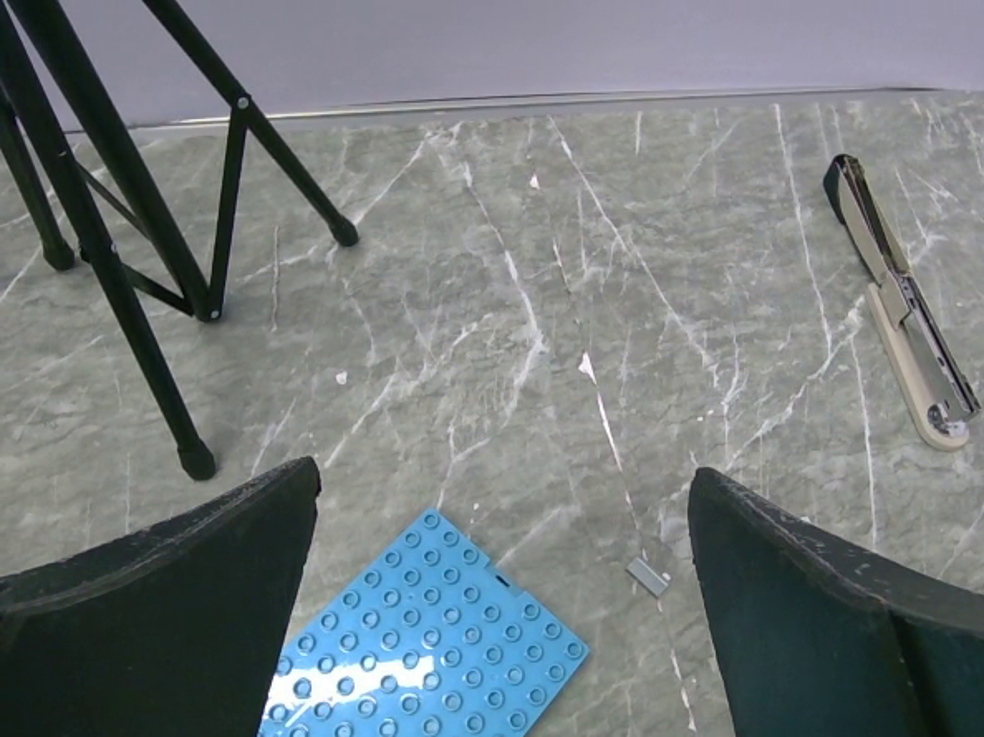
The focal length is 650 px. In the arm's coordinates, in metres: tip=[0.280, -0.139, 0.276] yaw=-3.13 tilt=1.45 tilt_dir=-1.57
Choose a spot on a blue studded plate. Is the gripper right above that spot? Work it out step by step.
Blue studded plate: at (418, 679)
Going straight down, the gripper lands at: (467, 669)
Offset right in the picture ≈ -0.026 m
Offset up in the picture ≈ -0.007 m
Picture right, in the arm's axes = (cos(yaw), sin(yaw)) = (cos(-3.13), sin(-3.13)) = (-1.000, -0.012)
Picture up, in the arm's axes = (-sin(yaw), cos(yaw)) = (0.012, -1.000)
Move = offset right × picture right + offset up × picture up = -0.026 × (-1.000, -0.012) + (-0.007) × (0.012, -1.000) = (0.026, 0.007) m
Target = tip + move = (0.280, -0.139) + (0.026, 0.007) = (0.306, -0.132) m
Distance to move = √(0.026² + 0.007²) = 0.027 m
Lined up (within 0.02 m)? 0.027 ≥ 0.02, so no
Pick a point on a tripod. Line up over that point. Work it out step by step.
Tripod: at (201, 298)
Going straight down, the gripper lands at: (467, 669)
Offset right in the picture ≈ -0.201 m
Offset up in the picture ≈ 0.231 m
Picture right, in the arm's axes = (cos(yaw), sin(yaw)) = (cos(-3.13), sin(-3.13)) = (-1.000, -0.012)
Picture up, in the arm's axes = (-sin(yaw), cos(yaw)) = (0.012, -1.000)
Move = offset right × picture right + offset up × picture up = -0.201 × (-1.000, -0.012) + 0.231 × (0.012, -1.000) = (0.204, -0.229) m
Target = tip + move = (0.280, -0.139) + (0.204, -0.229) = (0.484, -0.368) m
Distance to move = √(0.204² + (-0.229)²) = 0.307 m
Lined up already (within 0.02 m)? 0.307 ≥ 0.02, so no
